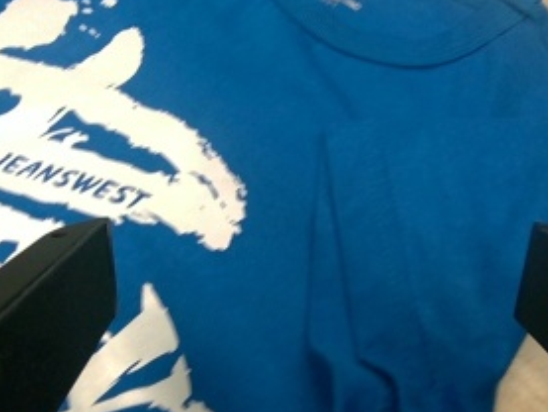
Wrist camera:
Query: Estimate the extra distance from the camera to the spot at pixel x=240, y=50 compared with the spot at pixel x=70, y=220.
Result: 0.039 m
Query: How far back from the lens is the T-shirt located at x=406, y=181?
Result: 0.135 m
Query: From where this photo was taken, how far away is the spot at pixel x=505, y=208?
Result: 0.127 m
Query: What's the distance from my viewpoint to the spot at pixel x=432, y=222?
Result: 0.127 m
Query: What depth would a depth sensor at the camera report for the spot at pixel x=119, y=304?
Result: 0.120 m
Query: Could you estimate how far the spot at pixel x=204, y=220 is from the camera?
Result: 0.134 m
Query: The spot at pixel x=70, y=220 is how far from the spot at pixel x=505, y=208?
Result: 0.132 m
